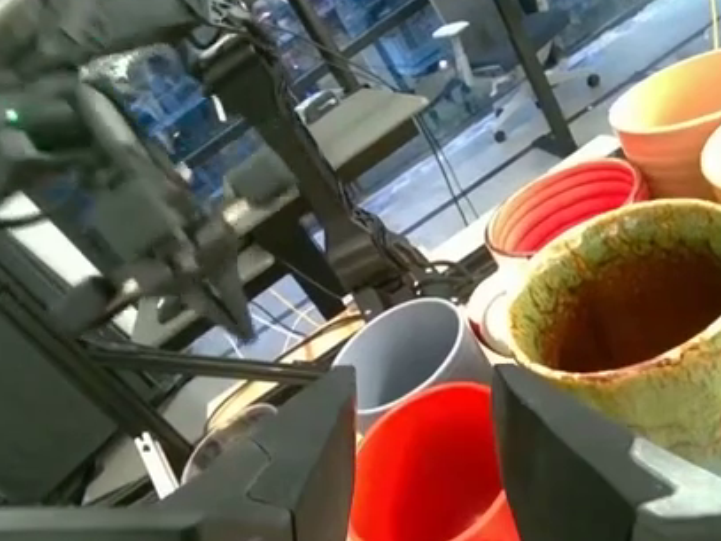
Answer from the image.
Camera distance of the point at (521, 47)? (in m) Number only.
2.841
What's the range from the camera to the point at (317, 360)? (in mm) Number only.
826
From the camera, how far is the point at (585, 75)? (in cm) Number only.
375.9
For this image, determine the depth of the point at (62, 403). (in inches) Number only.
116.4
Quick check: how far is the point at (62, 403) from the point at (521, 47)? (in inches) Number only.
115.4
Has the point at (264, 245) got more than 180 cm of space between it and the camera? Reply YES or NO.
NO
